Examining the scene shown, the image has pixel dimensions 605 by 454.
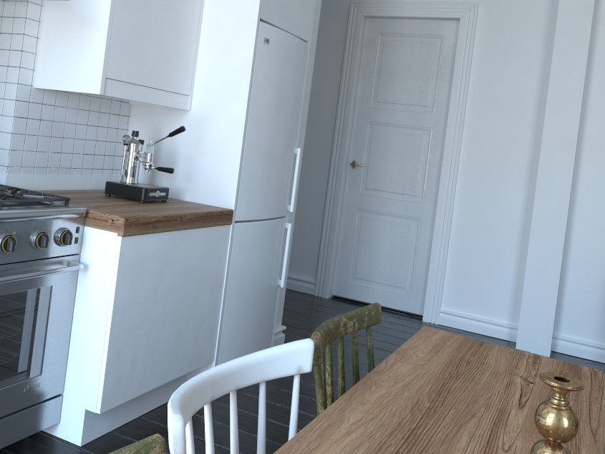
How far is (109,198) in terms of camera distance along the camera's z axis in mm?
2857

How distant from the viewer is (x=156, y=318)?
8.69 ft

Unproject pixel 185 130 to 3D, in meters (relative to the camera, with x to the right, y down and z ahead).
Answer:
(-0.54, -0.44, 2.84)

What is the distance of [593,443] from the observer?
4.29 ft

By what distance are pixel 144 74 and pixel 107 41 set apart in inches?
10.9

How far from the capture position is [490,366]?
1.70 m

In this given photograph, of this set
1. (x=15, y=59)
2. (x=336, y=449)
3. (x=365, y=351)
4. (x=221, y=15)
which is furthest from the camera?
(x=365, y=351)

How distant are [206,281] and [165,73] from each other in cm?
99

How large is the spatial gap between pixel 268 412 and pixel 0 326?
1.29m

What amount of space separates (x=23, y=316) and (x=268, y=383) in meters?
1.43

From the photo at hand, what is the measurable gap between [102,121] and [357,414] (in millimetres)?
2313

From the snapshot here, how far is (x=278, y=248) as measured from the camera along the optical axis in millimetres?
3551

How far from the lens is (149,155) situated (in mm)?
2911

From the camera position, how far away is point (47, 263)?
2293 millimetres

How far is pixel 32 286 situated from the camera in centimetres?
225

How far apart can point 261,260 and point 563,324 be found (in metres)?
2.45

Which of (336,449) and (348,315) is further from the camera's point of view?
(348,315)

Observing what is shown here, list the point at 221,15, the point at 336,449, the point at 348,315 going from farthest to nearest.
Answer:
the point at 221,15 → the point at 348,315 → the point at 336,449

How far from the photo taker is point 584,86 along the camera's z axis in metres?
4.37

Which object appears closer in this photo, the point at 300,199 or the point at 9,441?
the point at 9,441

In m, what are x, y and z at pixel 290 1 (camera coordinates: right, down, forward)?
(-0.06, -1.18, 3.20)

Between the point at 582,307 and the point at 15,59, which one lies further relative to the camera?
the point at 582,307

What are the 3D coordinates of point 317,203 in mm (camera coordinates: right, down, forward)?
(127, -198, 5323)
